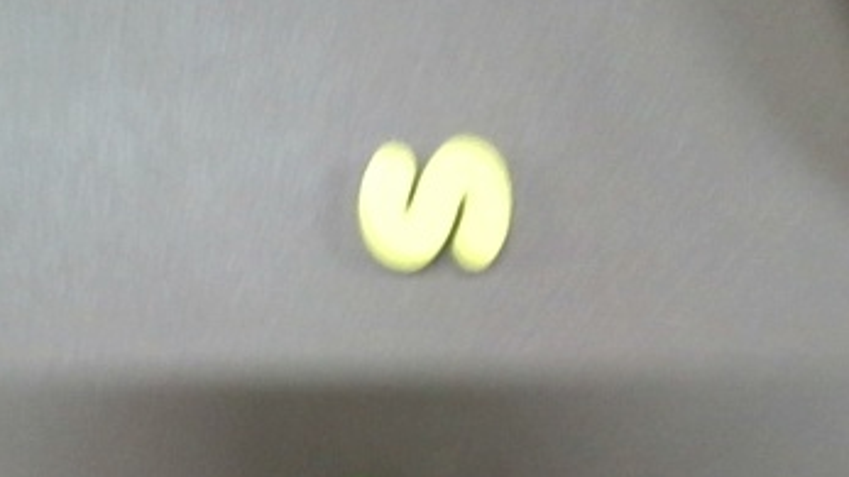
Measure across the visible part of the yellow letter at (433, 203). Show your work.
Physical span ≈ 2.5 cm
Endpoints: (358, 206), (509, 201)
Span in the image = sqrt((509 - 358)^2 + (206 - 201)^2) = 151 px
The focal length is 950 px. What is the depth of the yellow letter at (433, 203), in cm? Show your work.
Depth = focal length * physical span / span in the image = 950 * 2.5 / 151 = 15.7 cm
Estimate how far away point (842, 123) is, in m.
0.165
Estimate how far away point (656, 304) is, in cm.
16.6
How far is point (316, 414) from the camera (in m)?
0.164
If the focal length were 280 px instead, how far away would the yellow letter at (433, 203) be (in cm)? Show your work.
Depth = focal length * physical span / span in the image = 280 * 2.5 / 151 = 4.6 cm
